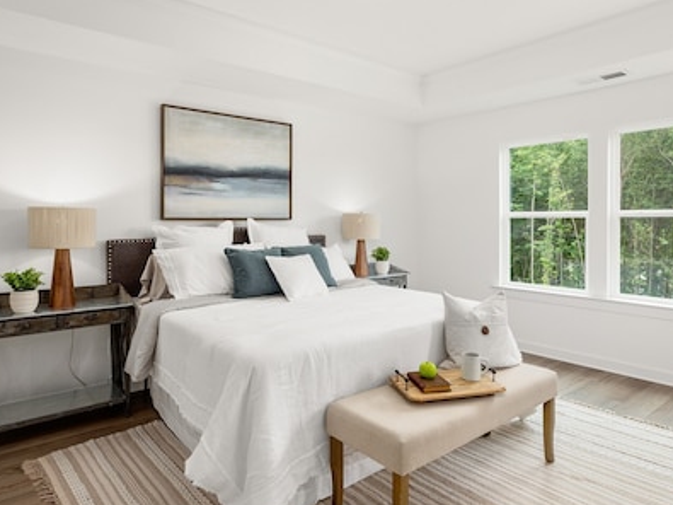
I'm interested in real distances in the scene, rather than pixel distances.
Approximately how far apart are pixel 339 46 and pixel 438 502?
10.6 ft

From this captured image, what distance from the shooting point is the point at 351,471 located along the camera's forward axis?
2.37m

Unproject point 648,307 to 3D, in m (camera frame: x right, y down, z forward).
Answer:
(2.49, 0.43, 3.85)

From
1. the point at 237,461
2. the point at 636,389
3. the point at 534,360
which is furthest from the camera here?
the point at 534,360

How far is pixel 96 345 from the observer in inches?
135

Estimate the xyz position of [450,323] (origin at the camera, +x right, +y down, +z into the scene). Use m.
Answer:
(0.63, 0.38, 2.67)

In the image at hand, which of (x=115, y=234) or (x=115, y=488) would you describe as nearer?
(x=115, y=488)

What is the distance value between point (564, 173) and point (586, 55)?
1232 mm

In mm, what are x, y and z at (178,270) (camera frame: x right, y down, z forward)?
(-1055, 112, 3249)

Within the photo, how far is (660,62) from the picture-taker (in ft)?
11.0

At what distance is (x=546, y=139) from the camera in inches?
175

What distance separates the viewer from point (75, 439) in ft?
9.46

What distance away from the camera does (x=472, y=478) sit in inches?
95.7

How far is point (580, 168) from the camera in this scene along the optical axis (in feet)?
14.2

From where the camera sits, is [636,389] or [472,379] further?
[636,389]

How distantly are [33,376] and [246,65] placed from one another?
2519mm

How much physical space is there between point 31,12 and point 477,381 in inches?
119

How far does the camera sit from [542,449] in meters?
2.73

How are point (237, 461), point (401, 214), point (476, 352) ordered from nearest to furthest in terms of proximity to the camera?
point (237, 461) < point (476, 352) < point (401, 214)

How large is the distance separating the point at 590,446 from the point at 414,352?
1187 millimetres

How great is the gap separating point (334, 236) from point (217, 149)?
1.47 metres

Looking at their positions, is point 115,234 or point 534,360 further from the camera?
point 534,360

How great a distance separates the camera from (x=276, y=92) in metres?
4.08
